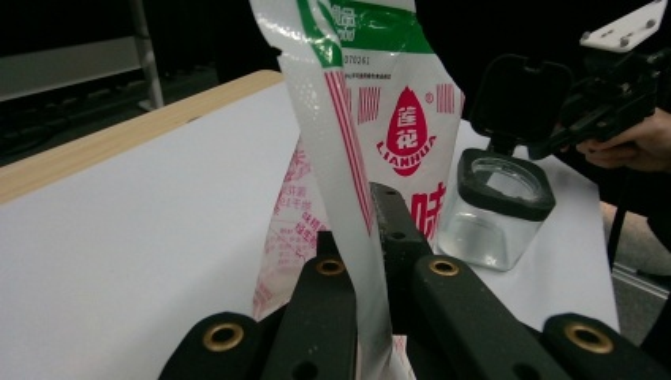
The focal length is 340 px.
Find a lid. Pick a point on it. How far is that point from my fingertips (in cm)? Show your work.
Where the fingertips would meet: pixel (366, 209), depth ≈ 11.2 cm
Lid: pixel (502, 181), depth ≈ 28.9 cm
Forward = object depth - fingertip depth = 28.9 - 11.2 = 17.7 cm
Right of the fingertips ≈ 13.2 cm
Down from the fingertips ≈ -1.4 cm
Total distance = sqrt(forward^2 + right^2 + down^2) = sqrt(17.7^2 + 13.2^2 + (-1.4)^2) = 22.1 cm
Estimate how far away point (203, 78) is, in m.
2.29
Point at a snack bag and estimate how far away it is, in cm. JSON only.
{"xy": [375, 95], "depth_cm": 12.1}
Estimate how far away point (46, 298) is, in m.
0.24
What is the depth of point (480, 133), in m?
0.33
